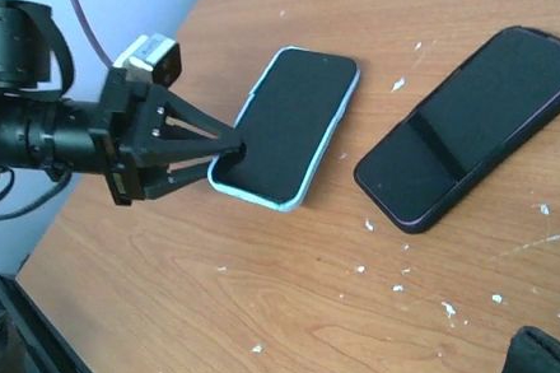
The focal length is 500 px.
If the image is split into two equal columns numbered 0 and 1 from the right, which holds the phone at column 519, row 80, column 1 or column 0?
column 0
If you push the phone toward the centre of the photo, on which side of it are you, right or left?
right
